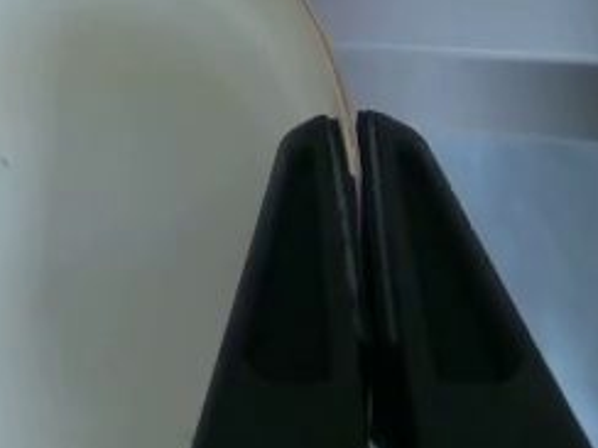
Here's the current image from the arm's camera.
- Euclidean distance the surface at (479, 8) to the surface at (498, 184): 443 mm
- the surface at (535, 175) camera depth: 911 mm
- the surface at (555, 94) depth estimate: 762 mm
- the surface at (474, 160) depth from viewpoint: 925 mm
